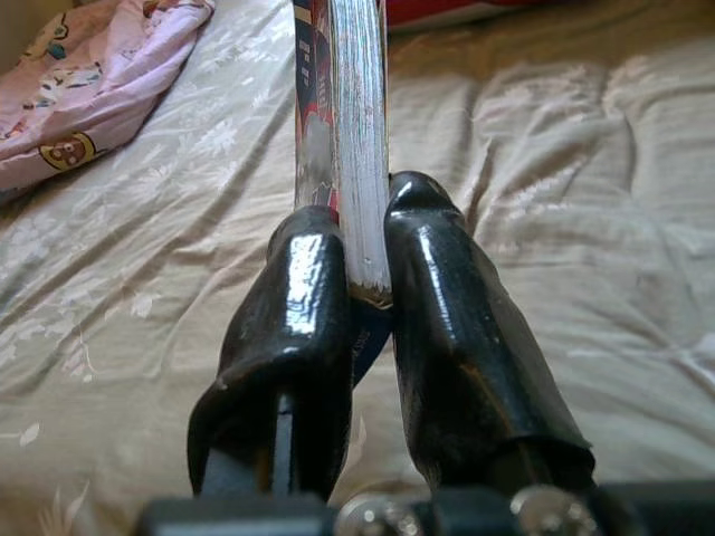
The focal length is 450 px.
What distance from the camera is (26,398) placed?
44.9cm

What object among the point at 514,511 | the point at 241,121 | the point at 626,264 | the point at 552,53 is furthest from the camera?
the point at 241,121

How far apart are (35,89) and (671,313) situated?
1260mm

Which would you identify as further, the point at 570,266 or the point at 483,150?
the point at 483,150

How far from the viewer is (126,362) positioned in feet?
1.427

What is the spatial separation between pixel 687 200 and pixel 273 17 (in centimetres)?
84.4

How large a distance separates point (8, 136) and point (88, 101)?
0.293 m

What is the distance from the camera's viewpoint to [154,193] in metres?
0.623

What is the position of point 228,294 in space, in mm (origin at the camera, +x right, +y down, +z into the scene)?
(-124, 29, 446)

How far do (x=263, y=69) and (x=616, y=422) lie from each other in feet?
2.409

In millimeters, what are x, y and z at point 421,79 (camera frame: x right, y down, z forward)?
(91, -244, 580)

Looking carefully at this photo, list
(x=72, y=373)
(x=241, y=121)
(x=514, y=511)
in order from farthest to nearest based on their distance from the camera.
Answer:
(x=241, y=121), (x=72, y=373), (x=514, y=511)

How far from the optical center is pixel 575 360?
294 millimetres

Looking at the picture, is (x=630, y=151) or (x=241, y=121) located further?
(x=241, y=121)

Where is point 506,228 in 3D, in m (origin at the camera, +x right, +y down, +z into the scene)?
(0.133, -0.032, 0.382)

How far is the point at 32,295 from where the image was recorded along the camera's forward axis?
21.93 inches

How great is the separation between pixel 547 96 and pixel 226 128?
45.1cm

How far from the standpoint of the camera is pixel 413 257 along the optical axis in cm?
6.6

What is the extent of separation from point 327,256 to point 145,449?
0.378 metres

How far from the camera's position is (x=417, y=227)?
6.9 centimetres

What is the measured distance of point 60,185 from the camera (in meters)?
0.734

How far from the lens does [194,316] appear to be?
17.47 inches

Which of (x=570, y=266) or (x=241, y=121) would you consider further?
(x=241, y=121)
